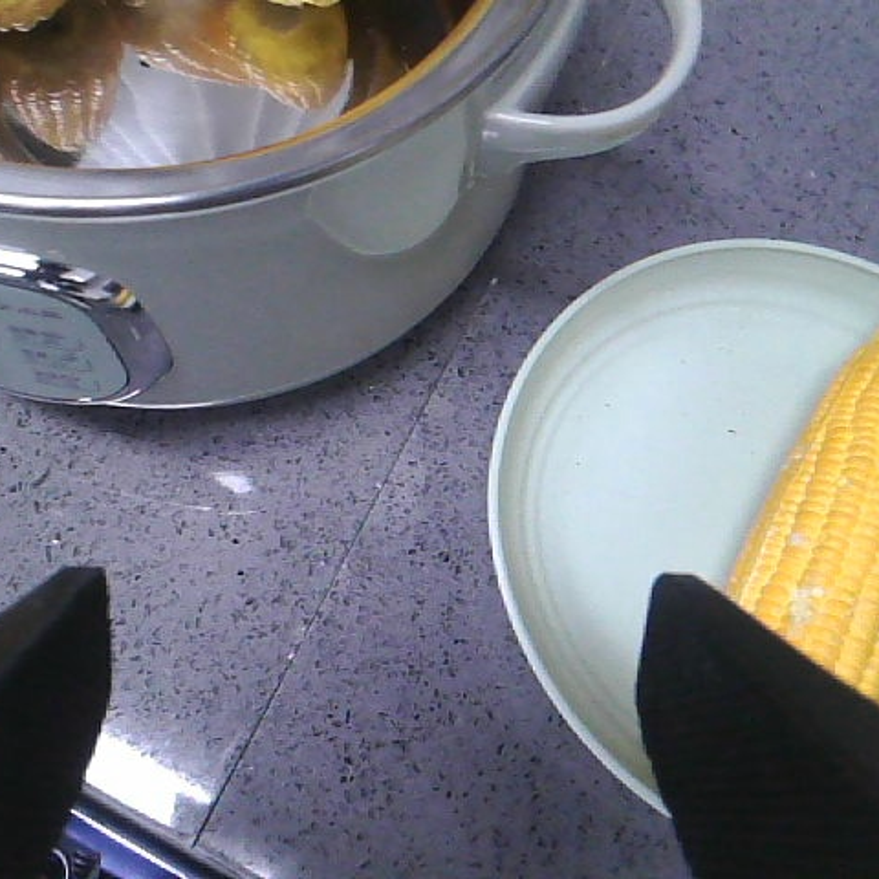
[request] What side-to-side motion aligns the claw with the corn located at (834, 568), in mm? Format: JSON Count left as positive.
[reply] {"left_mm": -129}
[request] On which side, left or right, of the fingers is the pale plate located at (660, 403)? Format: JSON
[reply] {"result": "right"}
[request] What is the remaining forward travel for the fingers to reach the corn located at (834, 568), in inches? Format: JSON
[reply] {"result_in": 4.9}
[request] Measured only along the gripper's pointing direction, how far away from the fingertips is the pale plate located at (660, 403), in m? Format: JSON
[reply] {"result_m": 0.197}
